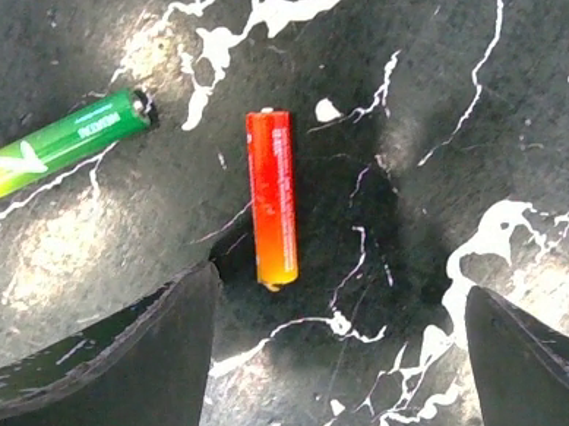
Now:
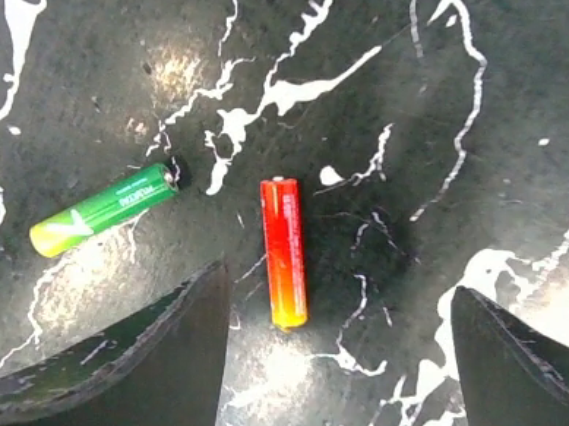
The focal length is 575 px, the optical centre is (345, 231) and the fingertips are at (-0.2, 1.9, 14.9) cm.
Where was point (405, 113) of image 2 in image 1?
[415, 39]
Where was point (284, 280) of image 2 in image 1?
[272, 230]
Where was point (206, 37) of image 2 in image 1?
out of view
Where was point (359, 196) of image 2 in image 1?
[360, 136]
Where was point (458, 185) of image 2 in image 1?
[473, 125]
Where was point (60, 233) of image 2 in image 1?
[8, 170]
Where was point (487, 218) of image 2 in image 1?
[505, 165]
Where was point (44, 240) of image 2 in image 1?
out of view
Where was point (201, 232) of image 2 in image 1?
[175, 173]
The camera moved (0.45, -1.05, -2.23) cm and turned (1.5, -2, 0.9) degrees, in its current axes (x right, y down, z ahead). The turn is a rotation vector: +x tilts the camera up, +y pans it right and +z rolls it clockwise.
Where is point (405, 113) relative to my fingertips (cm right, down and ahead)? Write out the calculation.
In image 1: (415, 39)
Lens distortion: small
Without the rotation = (415, 39) rotated by (-1.5, 2, -0.9) degrees = (432, 53)
Disparity in y = 53 - 113 = -60 px
Pixels from centre = 53 - 231 = -178 px
Depth = (focal length · move down - pixels from centre · move ahead) / disparity = (575 · (-1.05) - (-178) · (-2.23)) / (-60) = (-603.75 - 396.94) / (-60) = -1000.69 / (-60) = 16.7 cm
Right of the camera = (x - centre x) · depth / focal length = (405 - 345) · 16.7 / 575 = 1.7 cm
Down from the camera = (y - centre y) · depth / focal length = (113 - 231) · 16.7 / 575 = -3.4 cm
From the fingertips = (right, down, depth) - fingertips = (1.7, -3.4, 16.7) - (-0.2, 1.9, 14.9) = (1.9, -5.3, 1.8) cm
Between the fingers? no
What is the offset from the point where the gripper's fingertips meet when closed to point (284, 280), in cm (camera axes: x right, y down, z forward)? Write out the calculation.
In image 1: (272, 230)
Lens distortion: small
Without the rotation = (272, 230) rotated by (-1.5, 2, -0.9) degrees = (292, 246)
Disparity in y = 246 - 280 = -34 px
Pixels from centre = 246 - 231 = 15 px
Depth = (focal length · move down - pixels from centre · move ahead) / disparity = (575 · (-1.05) - 15 · (-2.23)) / (-34) = (-603.75 - (-33.45)) / (-34) = -570.3 / (-34) = 16.8 cm
Right of the camera = (x - centre x) · depth / focal length = (284 - 345) · 16.8 / 575 = -1.8 cm
Down from the camera = (y - centre y) · depth / focal length = (280 - 231) · 16.8 / 575 = 1.4 cm
From the fingertips = (right, down, depth) - fingertips = (-1.8, 1.4, 16.8) - (-0.2, 1.9, 14.9) = (-1.6, -0.5, 1.9) cm
Between the fingers? no
